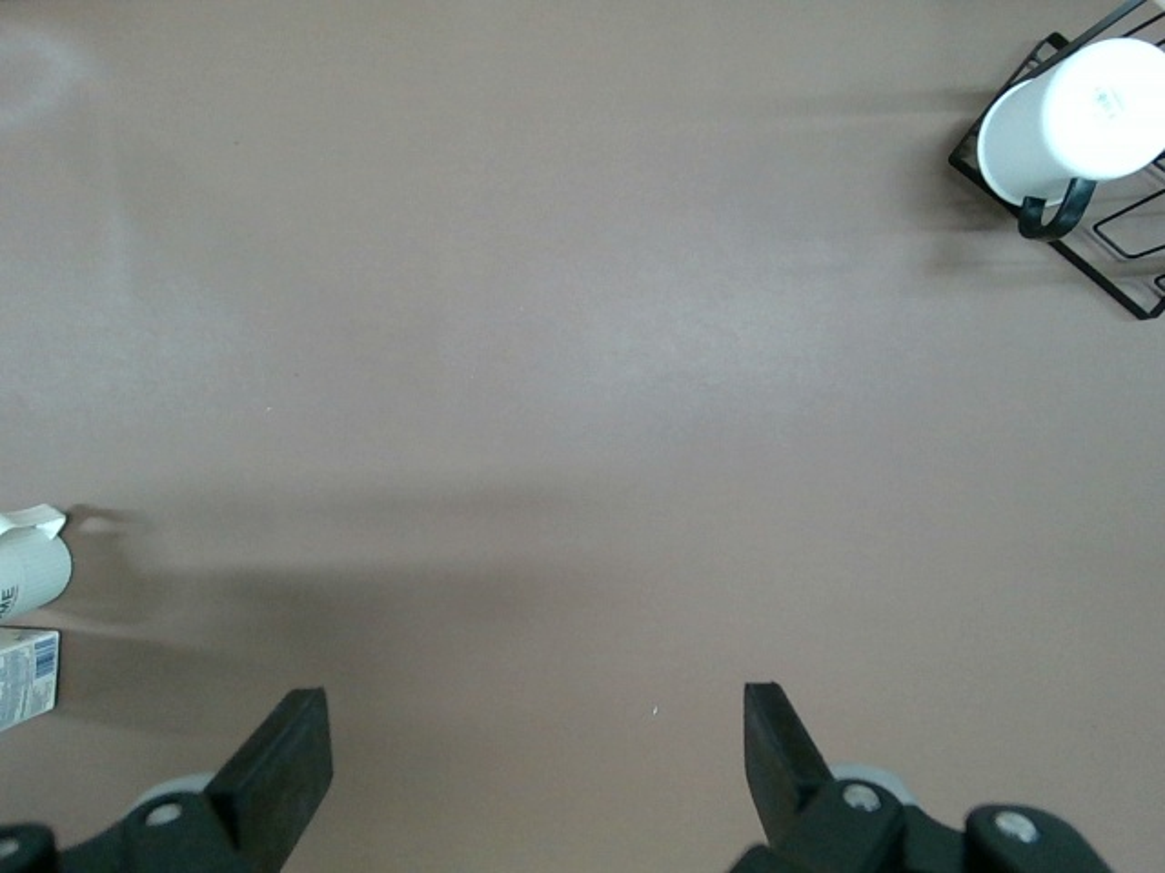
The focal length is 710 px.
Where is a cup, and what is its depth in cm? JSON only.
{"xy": [1082, 126], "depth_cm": 44.9}
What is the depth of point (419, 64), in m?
0.600
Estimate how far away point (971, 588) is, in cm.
62.5
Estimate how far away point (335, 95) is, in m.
0.603
